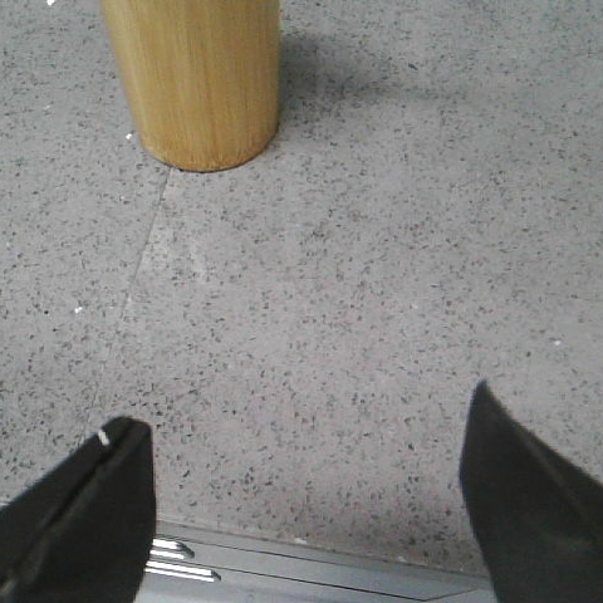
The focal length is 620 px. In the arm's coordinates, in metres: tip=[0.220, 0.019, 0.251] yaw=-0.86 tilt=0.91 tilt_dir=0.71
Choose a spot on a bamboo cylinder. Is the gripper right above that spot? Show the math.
Bamboo cylinder: pixel (197, 59)
Going straight down, the gripper lands at: (311, 565)
Offset right in the image: about -0.043 m
Offset up in the image: about 0.193 m
Image right, in the arm's axes = (cos(yaw), sin(yaw)) = (cos(-0.86), sin(-0.86)) = (0.652, -0.758)
Image up, in the arm's axes = (-sin(yaw), cos(yaw)) = (0.758, 0.652)
Move = offset right * image right + offset up * image up = -0.043 * (0.652, -0.758) + 0.193 * (0.758, 0.652) = (0.118, 0.158) m
Goal = tip + move = (0.220, 0.019) + (0.118, 0.158) = (0.338, 0.177) m
Length of the move = sqrt(0.118^2 + 0.158^2) = 0.197 m
Lined up (within 0.02 m)? 0.197 >= 0.02, so no
